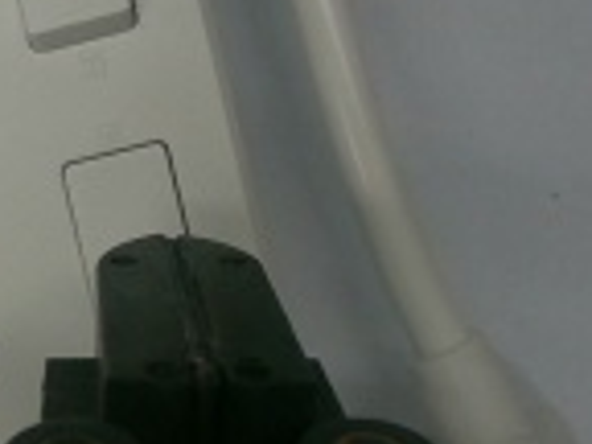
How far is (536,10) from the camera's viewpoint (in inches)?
5.73

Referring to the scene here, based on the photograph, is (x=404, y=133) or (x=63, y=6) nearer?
(x=63, y=6)

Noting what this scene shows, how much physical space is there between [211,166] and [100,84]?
17mm

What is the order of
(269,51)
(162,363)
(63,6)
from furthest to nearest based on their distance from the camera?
(269,51) → (63,6) → (162,363)

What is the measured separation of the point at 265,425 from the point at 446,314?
0.178ft

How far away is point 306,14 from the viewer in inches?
4.75

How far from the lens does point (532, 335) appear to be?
147 millimetres

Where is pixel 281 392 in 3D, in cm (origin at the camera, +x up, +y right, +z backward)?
(-1.4, -0.1, -7.3)

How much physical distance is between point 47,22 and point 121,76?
0.037 feet

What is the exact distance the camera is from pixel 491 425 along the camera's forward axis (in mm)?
122

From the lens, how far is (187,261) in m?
0.09

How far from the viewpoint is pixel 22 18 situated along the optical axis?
10.9cm

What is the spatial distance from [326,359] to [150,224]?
0.04 meters

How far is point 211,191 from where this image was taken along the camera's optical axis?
0.371 ft

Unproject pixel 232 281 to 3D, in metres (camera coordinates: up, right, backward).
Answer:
(-0.006, -0.006, -0.086)

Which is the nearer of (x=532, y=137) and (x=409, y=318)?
(x=409, y=318)

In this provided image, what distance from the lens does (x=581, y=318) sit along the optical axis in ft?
0.48

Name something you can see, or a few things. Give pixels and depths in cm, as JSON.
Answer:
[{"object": "white rocker switch", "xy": [129, 199], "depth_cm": 11.1}]
